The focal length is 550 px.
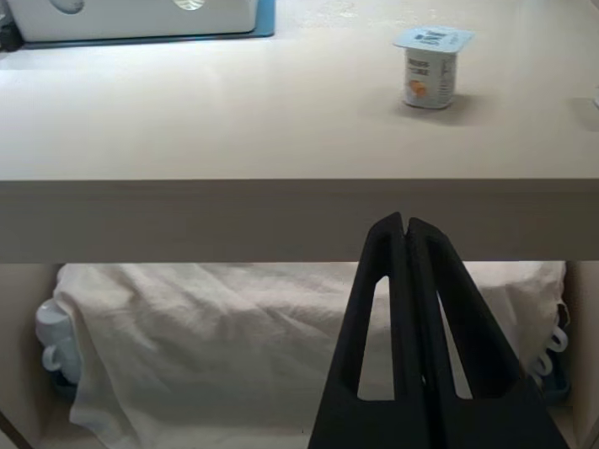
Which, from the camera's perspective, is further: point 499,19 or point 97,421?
point 97,421

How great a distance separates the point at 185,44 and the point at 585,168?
0.475m

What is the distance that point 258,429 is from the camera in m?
0.815

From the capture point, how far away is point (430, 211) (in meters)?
0.463

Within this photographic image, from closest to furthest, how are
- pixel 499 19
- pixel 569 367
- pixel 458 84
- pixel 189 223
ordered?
pixel 189 223
pixel 458 84
pixel 499 19
pixel 569 367

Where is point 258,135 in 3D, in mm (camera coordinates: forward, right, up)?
(513, -36, 80)

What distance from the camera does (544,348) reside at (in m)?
0.762

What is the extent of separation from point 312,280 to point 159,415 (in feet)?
1.016

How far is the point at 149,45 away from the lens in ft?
2.253

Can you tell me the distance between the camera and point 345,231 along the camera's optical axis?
485mm

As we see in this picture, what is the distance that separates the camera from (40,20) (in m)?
0.685

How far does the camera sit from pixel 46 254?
0.535 meters

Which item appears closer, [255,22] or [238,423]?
[255,22]

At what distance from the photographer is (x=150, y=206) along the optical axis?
487 mm

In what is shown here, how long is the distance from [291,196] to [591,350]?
20.03 inches

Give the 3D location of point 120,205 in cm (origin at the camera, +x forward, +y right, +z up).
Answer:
(48.8, -15.1, 1.5)

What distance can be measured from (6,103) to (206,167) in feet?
0.837

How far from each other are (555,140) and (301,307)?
16.53 inches

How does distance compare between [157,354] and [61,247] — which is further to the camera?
[157,354]

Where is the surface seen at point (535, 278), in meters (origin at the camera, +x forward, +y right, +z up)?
(0.723, 0.323, -0.074)

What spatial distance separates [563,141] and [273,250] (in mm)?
278

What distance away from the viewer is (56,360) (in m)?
0.807

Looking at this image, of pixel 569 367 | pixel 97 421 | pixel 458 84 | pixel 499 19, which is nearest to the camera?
pixel 458 84
